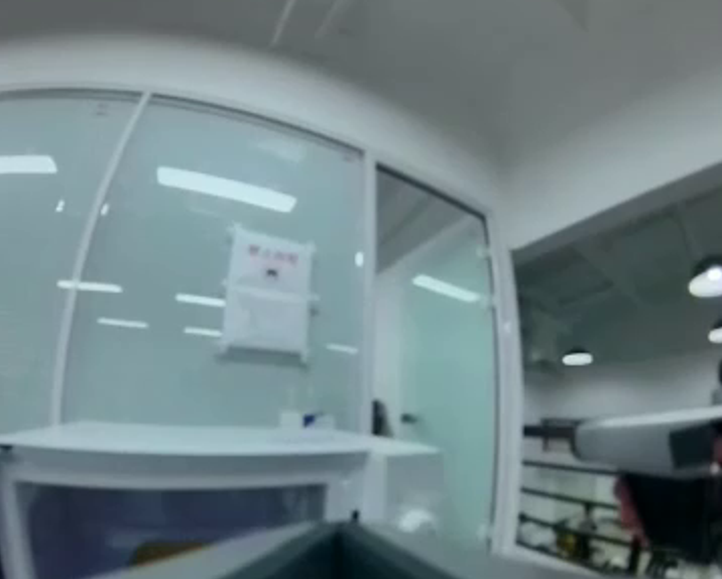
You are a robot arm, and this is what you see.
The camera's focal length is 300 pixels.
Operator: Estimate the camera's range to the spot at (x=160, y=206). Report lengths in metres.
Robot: I'd estimate 1.025 m.
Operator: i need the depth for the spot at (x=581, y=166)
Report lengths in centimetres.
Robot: Maybe 163.3 cm.
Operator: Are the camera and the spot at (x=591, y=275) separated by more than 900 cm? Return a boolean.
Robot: false
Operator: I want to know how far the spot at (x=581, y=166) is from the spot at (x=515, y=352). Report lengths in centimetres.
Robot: Around 117.9 cm, point to point.
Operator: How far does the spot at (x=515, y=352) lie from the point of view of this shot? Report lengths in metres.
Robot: The camera is 1.694 m from the spot at (x=515, y=352).
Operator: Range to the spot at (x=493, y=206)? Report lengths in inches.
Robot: That's 81.1 in.
